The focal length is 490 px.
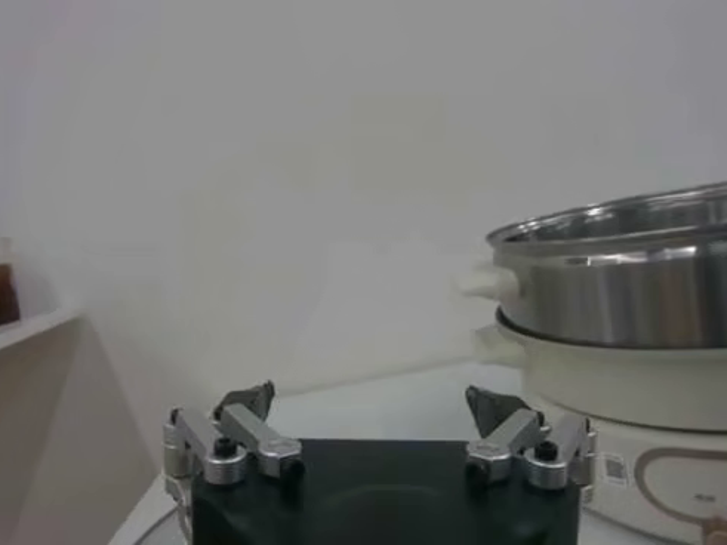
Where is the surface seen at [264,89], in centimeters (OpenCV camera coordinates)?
(-14.4, -26.5, 70.2)

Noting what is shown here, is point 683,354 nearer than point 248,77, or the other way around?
point 683,354

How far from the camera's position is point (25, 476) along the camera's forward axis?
797 mm

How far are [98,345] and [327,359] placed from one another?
0.368 meters

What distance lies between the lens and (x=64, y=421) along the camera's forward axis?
0.785 m

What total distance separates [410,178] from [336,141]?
122 mm

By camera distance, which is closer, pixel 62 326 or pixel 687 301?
pixel 687 301

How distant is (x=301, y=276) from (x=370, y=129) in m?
0.243

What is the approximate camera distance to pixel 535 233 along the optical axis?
0.504 meters

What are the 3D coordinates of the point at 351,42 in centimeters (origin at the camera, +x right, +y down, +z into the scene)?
(-1.7, -32.8, 69.4)

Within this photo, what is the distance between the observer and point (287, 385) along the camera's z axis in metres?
0.779

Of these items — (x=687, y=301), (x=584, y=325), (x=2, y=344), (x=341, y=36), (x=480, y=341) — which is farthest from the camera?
(x=341, y=36)

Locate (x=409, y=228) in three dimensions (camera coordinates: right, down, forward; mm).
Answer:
(69, -66, 742)

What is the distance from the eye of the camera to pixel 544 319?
376 mm

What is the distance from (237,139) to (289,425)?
416 millimetres

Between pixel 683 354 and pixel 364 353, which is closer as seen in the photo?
pixel 683 354

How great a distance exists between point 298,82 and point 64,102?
344 mm

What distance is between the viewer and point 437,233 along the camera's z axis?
0.744 metres

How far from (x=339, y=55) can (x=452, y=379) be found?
1.614 ft

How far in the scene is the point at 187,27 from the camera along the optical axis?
2.245 ft

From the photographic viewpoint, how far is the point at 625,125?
70.6 cm

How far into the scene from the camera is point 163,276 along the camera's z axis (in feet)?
2.454

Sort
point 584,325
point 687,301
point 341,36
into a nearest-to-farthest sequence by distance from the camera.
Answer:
point 687,301 → point 584,325 → point 341,36
